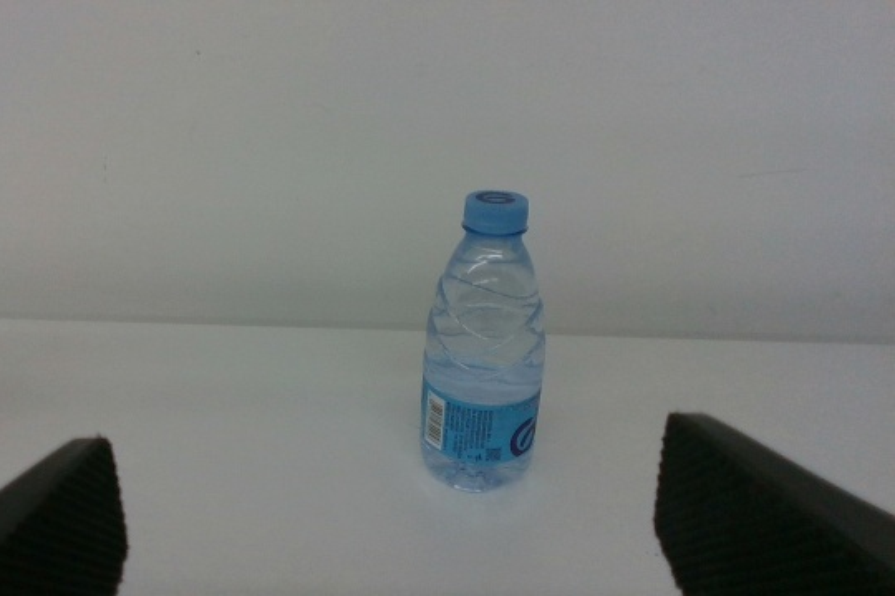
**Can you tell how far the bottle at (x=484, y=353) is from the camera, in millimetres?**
370 mm.

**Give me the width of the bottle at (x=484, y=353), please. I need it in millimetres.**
60 mm.

